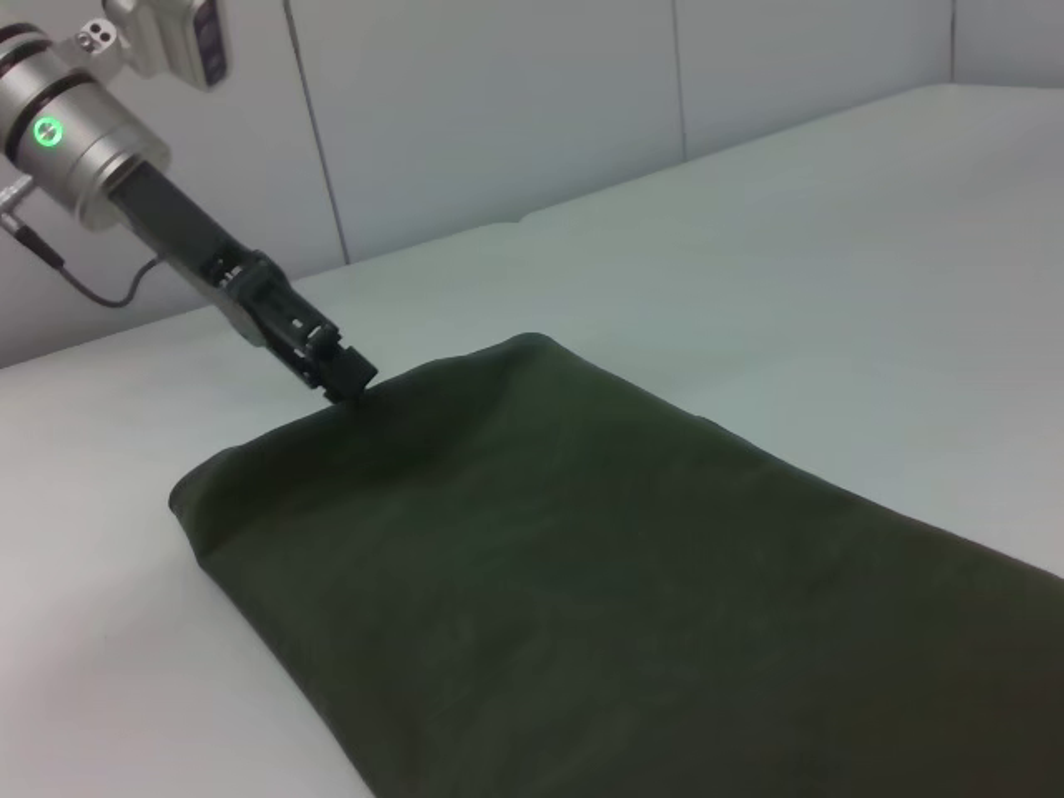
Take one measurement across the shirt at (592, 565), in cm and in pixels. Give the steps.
Actual size: about 34.7 cm
Edge pixels: (201, 565), (1029, 565)
Size in pixels = 1029 - 201 = 828 px
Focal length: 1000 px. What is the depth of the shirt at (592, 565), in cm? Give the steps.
Depth = focal length * actual size / size in pixels = 1000 * 34.7 / 828 = 41.9 cm
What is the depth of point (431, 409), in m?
0.58
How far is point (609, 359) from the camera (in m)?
0.61
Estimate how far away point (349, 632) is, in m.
0.40
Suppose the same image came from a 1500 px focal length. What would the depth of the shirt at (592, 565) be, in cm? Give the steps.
Depth = focal length * actual size / size in pixels = 1500 * 34.7 / 828 = 62.9 cm
